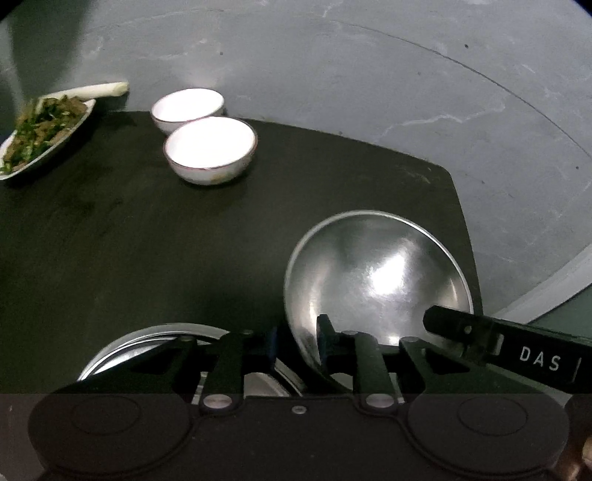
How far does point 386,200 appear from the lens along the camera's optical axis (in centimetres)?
27.4

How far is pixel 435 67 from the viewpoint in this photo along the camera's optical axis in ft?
0.748

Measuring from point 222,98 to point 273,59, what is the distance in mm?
76

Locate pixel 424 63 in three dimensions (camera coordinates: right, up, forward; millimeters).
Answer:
(140, 209, 229)

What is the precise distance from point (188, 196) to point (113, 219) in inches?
3.10

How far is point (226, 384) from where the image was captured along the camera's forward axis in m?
0.065

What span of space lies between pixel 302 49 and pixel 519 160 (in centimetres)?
33.3

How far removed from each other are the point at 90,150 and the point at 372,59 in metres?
0.363

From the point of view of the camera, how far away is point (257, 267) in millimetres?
213

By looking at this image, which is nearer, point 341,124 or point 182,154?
point 182,154

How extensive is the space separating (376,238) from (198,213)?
0.152 metres

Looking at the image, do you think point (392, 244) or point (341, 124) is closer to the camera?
point (392, 244)

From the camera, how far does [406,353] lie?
8.6cm

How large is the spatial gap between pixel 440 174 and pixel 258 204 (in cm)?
24.4

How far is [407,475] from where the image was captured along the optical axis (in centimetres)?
3.4

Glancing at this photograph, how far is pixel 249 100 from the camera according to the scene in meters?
0.306

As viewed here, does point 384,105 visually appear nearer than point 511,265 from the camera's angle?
Yes

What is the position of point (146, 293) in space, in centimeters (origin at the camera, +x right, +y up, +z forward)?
(-11.7, -3.1, 18.6)

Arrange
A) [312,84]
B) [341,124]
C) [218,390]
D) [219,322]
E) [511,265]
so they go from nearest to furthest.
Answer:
1. [218,390]
2. [219,322]
3. [312,84]
4. [341,124]
5. [511,265]

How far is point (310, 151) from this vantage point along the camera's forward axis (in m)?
0.302

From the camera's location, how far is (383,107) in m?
0.290

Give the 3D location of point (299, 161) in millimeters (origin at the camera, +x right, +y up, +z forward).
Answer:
(0, 99, 288)

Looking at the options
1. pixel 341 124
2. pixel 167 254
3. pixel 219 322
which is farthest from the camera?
pixel 341 124
